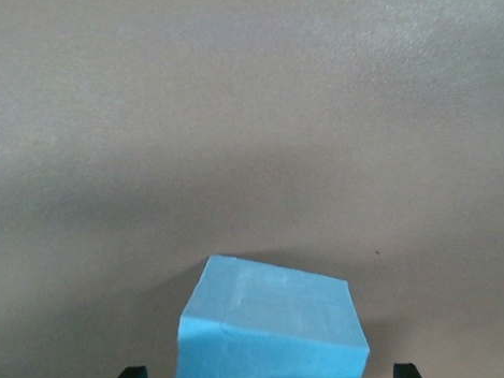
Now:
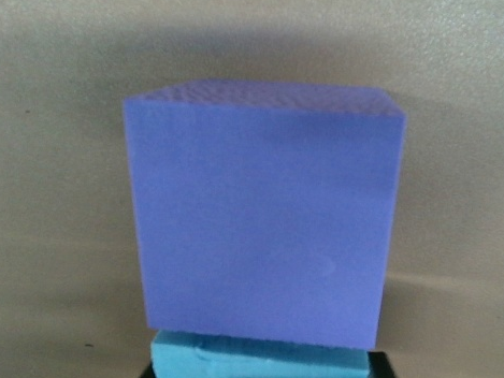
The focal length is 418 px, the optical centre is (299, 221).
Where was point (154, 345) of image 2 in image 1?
moved
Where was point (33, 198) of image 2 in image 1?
out of view
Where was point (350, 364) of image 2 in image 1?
moved
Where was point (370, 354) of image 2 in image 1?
on the gripper
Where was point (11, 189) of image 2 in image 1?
out of view
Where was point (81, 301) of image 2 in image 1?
out of view
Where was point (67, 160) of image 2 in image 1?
out of view
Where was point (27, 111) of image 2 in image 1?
out of view
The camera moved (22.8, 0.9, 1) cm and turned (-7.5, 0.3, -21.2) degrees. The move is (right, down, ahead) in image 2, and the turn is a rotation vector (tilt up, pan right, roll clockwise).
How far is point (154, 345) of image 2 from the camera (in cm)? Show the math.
Match in image 1: it moved, so can't triangulate
Depth: about 11.8 cm
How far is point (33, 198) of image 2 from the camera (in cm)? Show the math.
Match in image 1: out of view, so can't triangulate
Depth: about 16.7 cm
